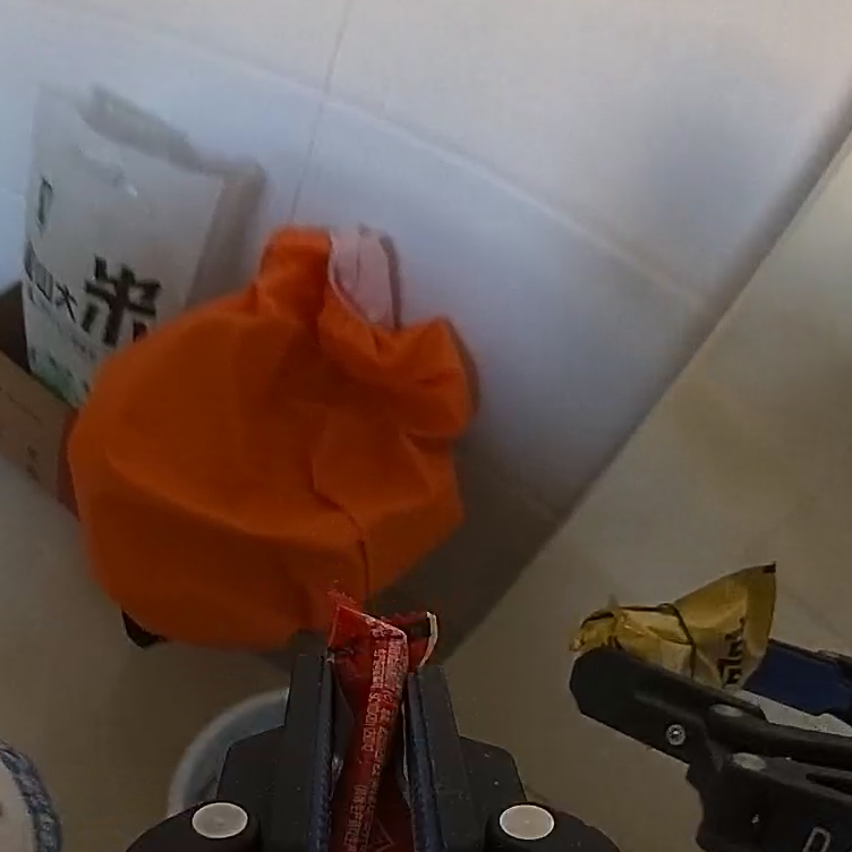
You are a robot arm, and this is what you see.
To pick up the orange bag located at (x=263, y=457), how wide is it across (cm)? It's about 37.9 centimetres across.
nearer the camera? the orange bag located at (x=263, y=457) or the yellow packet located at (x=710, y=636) the yellow packet
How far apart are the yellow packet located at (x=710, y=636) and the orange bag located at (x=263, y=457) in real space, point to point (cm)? 47.7 centimetres
